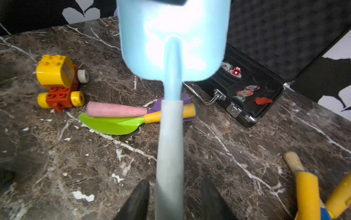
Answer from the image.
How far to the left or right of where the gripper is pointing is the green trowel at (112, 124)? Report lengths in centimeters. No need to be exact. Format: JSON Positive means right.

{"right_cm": -12}

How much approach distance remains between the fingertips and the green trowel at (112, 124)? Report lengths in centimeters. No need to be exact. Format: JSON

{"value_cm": 13}

